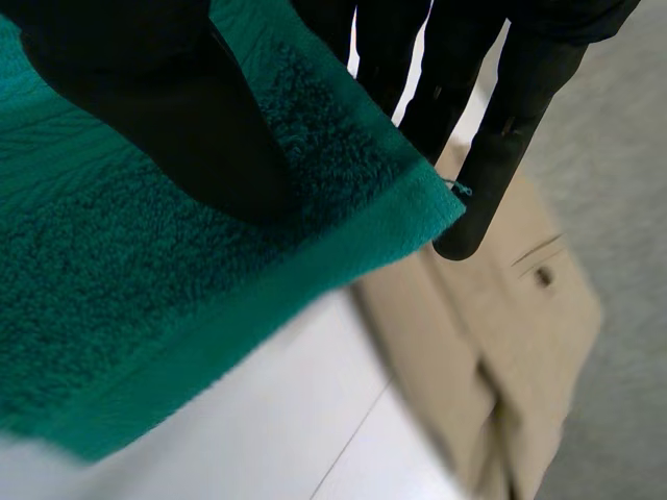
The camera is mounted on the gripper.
[INFO] point (353, 427) depth: 22 cm
[INFO] point (356, 446) camera depth: 21 cm
[INFO] point (588, 398) depth estimate: 69 cm
